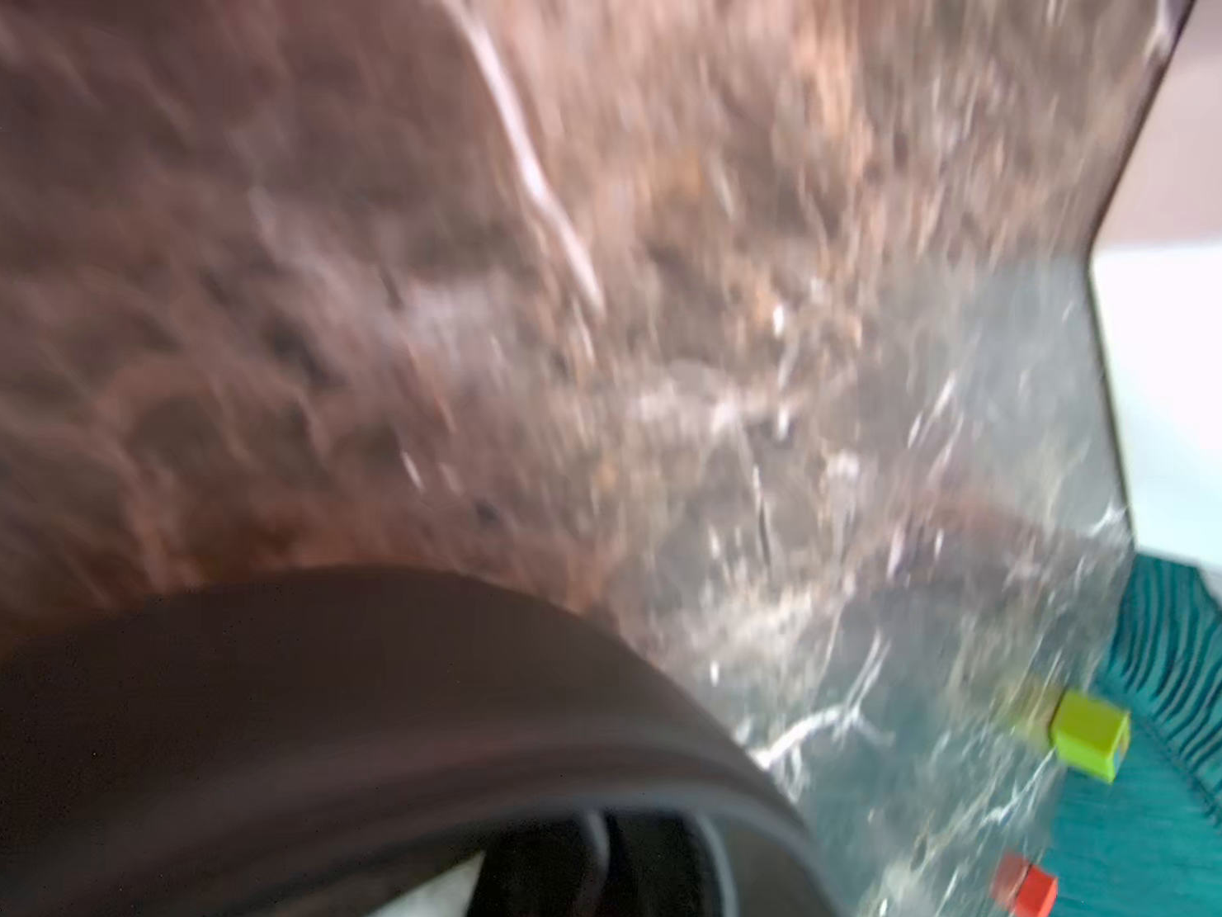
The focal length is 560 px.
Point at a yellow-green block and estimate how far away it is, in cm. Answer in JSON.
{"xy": [1091, 727], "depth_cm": 33.6}
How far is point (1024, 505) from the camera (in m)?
0.222
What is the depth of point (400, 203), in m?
0.065
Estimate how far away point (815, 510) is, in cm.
13.0
